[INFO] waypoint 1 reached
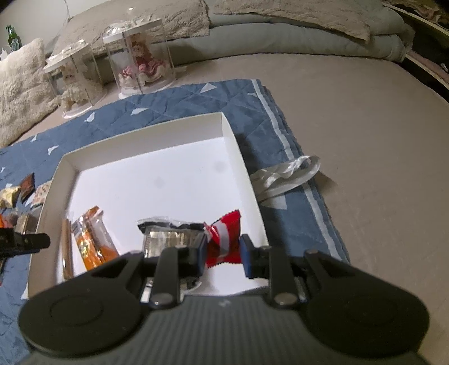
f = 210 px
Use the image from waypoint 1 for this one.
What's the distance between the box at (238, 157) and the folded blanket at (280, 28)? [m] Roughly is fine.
0.72 metres
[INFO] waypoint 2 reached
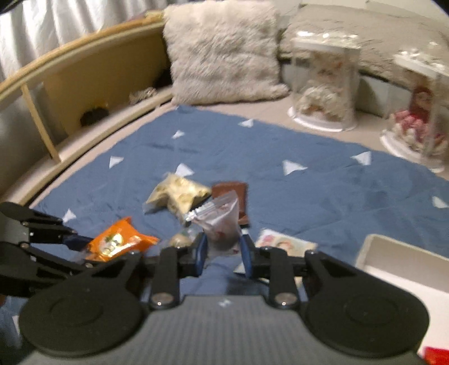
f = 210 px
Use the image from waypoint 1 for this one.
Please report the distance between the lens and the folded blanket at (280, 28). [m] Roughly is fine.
0.61 metres
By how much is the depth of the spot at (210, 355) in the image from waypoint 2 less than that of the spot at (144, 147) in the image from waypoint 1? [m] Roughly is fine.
0.31 metres
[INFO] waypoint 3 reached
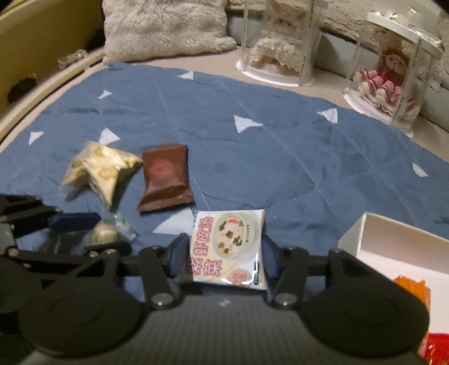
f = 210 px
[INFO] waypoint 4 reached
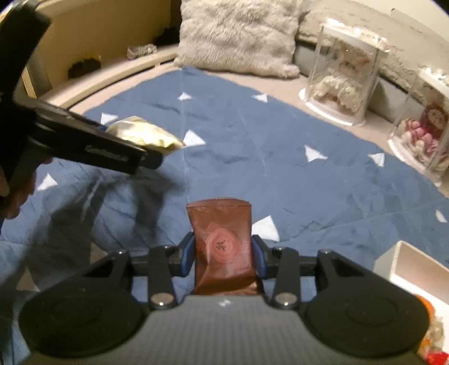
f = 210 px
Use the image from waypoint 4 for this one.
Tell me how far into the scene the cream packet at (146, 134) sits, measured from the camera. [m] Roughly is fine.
0.18 metres
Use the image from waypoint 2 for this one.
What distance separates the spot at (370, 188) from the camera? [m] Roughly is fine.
0.26 metres
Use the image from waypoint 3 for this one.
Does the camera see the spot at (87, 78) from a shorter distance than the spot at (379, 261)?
no
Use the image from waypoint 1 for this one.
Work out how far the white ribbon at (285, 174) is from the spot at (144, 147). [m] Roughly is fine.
0.24 metres
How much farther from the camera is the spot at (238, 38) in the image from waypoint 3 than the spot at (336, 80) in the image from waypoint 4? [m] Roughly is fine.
0.12 metres
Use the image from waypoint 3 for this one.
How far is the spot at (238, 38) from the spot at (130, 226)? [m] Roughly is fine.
0.61 metres
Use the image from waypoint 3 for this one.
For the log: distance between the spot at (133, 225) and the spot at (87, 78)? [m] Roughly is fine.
0.40 metres
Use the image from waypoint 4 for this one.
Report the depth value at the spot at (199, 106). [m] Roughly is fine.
0.36 metres
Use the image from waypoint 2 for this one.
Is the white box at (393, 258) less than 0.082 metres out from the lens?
no
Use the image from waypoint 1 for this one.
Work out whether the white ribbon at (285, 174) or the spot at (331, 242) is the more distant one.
the white ribbon at (285, 174)
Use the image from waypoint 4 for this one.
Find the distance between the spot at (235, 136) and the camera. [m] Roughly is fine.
0.32 metres
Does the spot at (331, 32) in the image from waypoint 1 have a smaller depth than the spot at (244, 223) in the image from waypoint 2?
no
